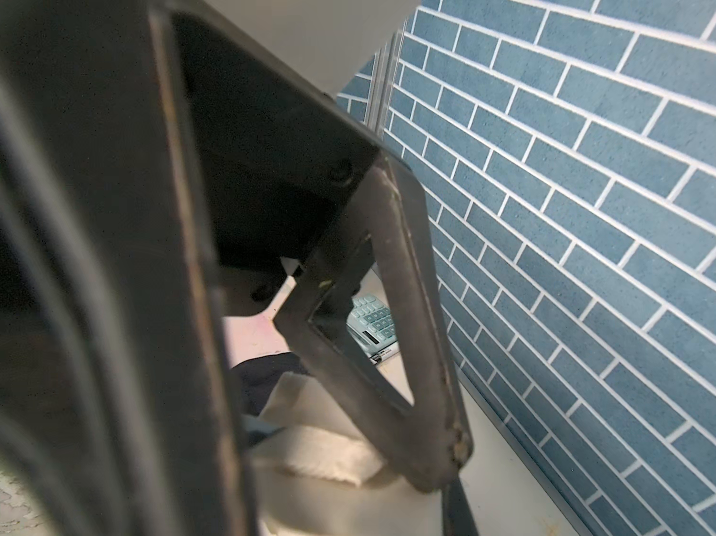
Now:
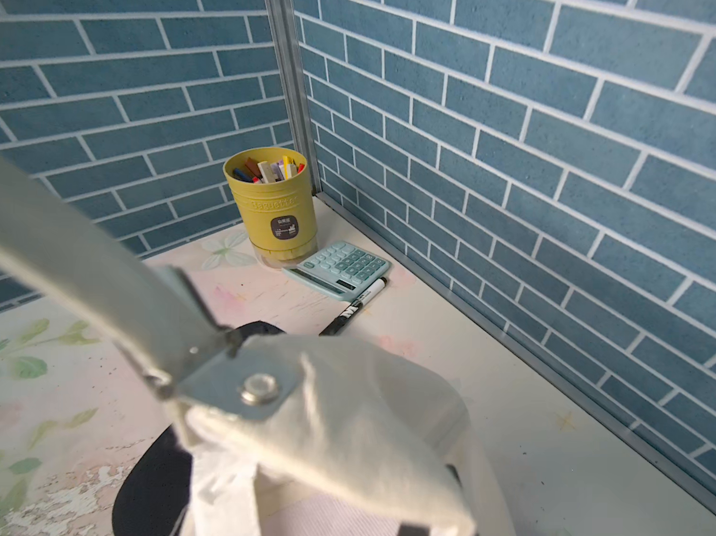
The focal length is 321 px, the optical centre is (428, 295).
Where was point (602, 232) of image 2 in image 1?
[617, 359]
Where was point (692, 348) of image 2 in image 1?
[684, 489]
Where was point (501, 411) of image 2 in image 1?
[492, 503]
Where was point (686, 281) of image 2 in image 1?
[686, 424]
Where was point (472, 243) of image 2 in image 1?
[494, 332]
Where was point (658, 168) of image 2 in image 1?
[673, 322]
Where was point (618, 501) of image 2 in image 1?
out of view
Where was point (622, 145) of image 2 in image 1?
[646, 295]
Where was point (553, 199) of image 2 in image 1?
[579, 318]
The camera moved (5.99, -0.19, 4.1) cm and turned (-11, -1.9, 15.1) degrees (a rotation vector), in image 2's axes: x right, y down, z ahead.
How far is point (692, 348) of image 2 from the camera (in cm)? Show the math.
Same point in image 1: (684, 489)
Lens distortion: small, but non-square pixels can throw off triangulation
Depth ≈ 34.9 cm
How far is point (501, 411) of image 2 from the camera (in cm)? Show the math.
Same point in image 1: (492, 503)
Lens distortion: small, but non-square pixels can throw off triangulation
Depth ≈ 44.5 cm
